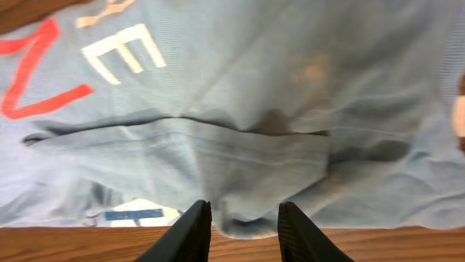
From the hand's current position, the red letter is to the left.
The remaining forward travel before the fingers are even with the red letter is 2.0 inches.
From the hand camera's perspective, the red letter is offset from the gripper centerline by 2.3 inches up.
